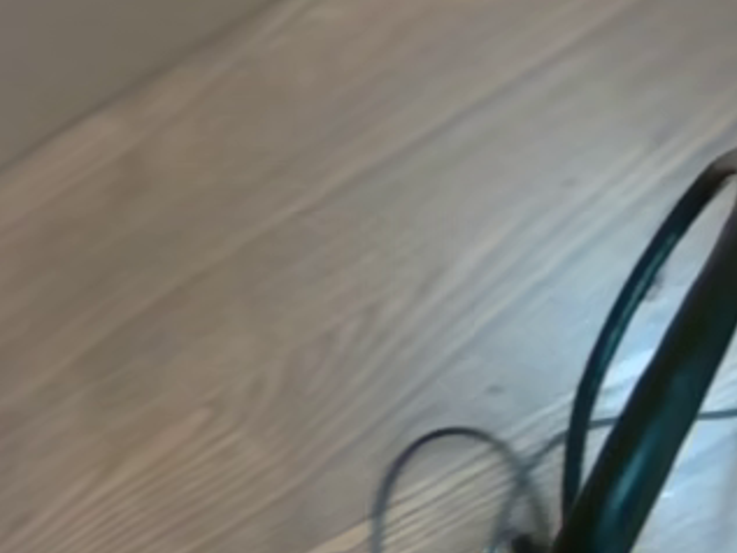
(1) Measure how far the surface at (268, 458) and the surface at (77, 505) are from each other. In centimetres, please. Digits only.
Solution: 14.0
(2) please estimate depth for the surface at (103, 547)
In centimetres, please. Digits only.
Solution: 52.7
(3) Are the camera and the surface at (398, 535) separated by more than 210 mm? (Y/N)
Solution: Y
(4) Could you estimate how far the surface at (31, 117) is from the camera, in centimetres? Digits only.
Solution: 61.4
